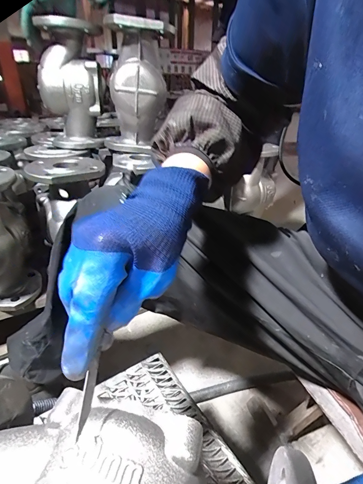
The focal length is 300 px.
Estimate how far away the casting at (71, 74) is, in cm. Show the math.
Edges: (65, 16), (68, 149)
True size ≈ 32.9 cm
Size in pixels = √((68 − 65)² + (149 − 16)²) = 133 px
Distance from the camera = focal length × true size ÷ size in pixels = 300 × 32.9 ÷ 133 = 74.2 cm
